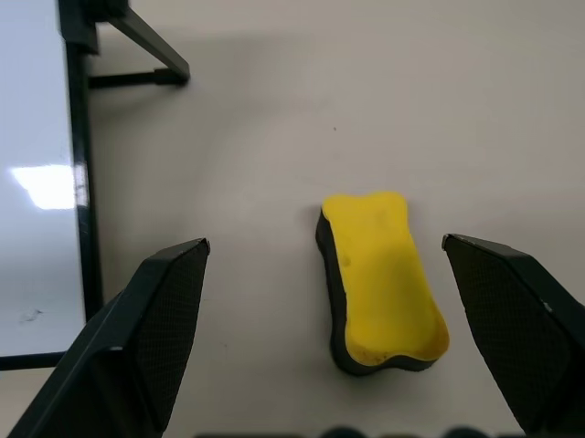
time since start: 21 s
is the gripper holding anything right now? no, its jaws are open and not holding anything.
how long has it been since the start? 21 seconds
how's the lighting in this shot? fairly dim, with a bright glare on the white panel
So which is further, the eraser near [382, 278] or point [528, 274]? the eraser near [382, 278]
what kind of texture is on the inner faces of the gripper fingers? they have a fine, dark textured surface that looks like a mesh or grid.
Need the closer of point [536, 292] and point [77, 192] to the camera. point [536, 292]
